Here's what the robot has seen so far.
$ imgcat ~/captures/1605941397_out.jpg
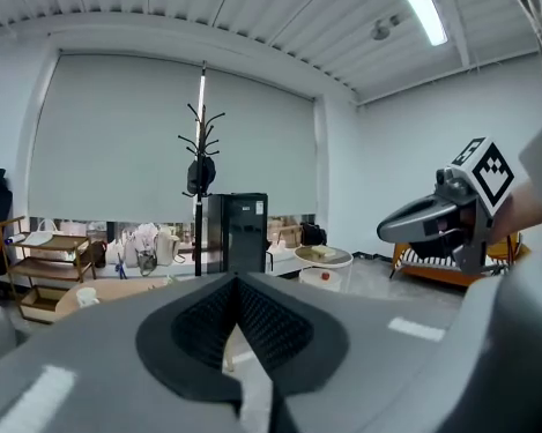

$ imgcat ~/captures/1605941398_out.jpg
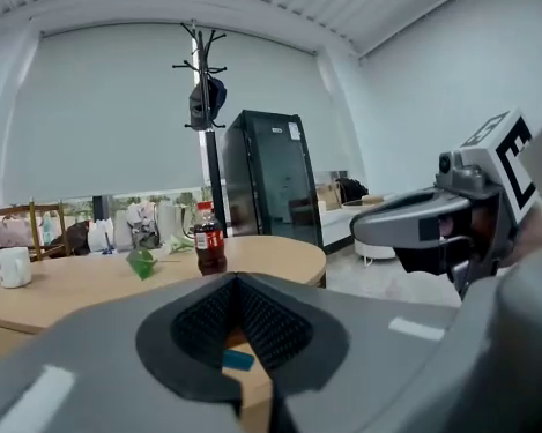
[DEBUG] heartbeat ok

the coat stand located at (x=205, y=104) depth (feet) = 2.4
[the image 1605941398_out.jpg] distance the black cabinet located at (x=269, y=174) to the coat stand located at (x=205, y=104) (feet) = 1.7
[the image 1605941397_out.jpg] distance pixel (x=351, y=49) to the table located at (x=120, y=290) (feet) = 11.3
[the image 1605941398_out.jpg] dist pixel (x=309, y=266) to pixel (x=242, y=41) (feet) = 7.6
